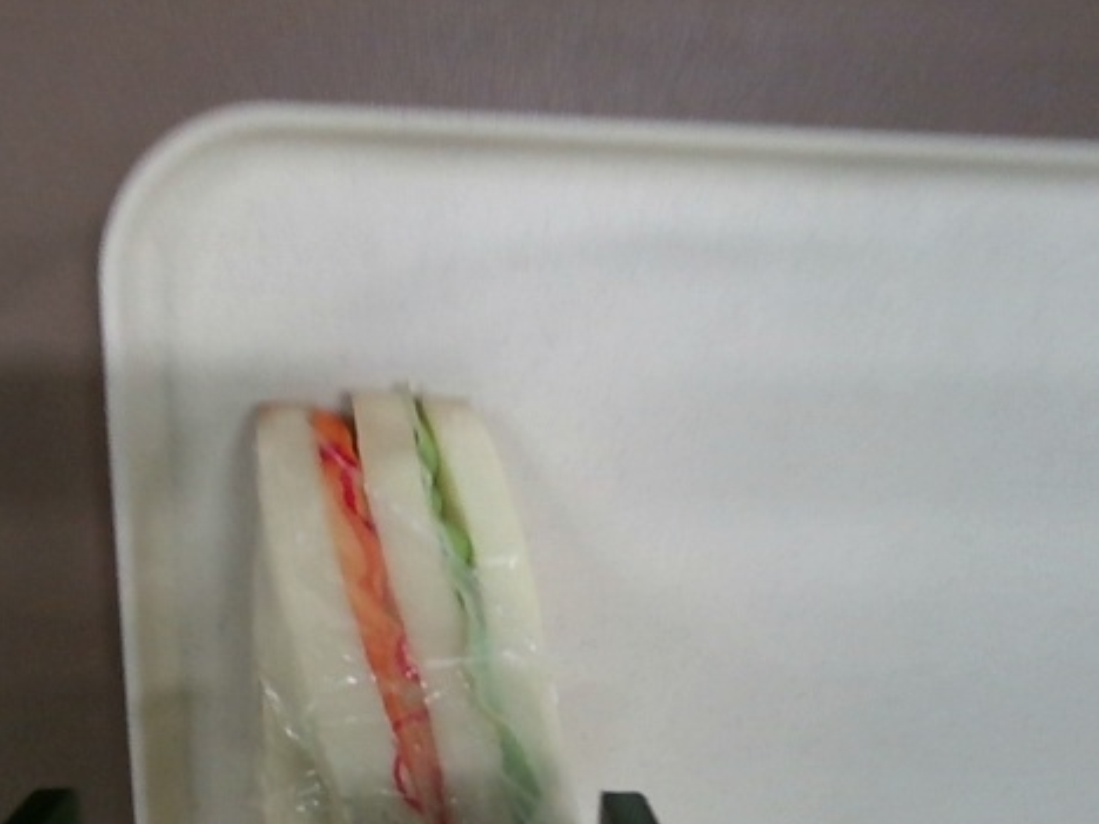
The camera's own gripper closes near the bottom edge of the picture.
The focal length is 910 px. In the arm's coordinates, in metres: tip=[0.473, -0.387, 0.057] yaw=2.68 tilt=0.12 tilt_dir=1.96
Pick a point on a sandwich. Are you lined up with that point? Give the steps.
Sandwich: pixel (409, 717)
Going straight down, the gripper lands at: (347, 808)
Error right in the image ≈ 0.010 m
Error up in the image ≈ 0.020 m
Image right, in the arm's axes = (cos(yaw), sin(yaw)) = (cos(2.68), sin(2.68)) = (-0.895, 0.445)
Image up, in the arm's axes = (-sin(yaw), cos(yaw)) = (-0.445, -0.895)
Move = error right * image right + error up * image up = 0.010 * (-0.895, 0.445) + 0.020 * (-0.445, -0.895) = (-0.018, -0.013) m
Goal = tip + move = (0.473, -0.387) + (-0.018, -0.013) = (0.455, -0.400) m
Length of the move = sqrt((-0.018)^2 + (-0.013)^2) = 0.022 m
Lined up (within 0.02 m)? 0.022 >= 0.02, so no
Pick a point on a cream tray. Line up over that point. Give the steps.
Cream tray: pixel (832, 412)
Going straight down, the gripper lands at: (347, 808)
Error right in the image ≈ 0.116 m
Error up in the image ≈ 0.062 m
Image right, in the arm's axes = (cos(yaw), sin(yaw)) = (cos(2.68), sin(2.68)) = (-0.895, 0.445)
Image up, in the arm's axes = (-sin(yaw), cos(yaw)) = (-0.445, -0.895)
Move = error right * image right + error up * image up = 0.116 * (-0.895, 0.445) + 0.062 * (-0.445, -0.895) = (-0.131, -0.004) m
Goal = tip + move = (0.473, -0.387) + (-0.131, -0.004) = (0.342, -0.391) m
Length of the move = sqrt((-0.131)^2 + (-0.004)^2) = 0.131 m
Lined up before moving (within 0.02 m)? 0.131 >= 0.02, so no
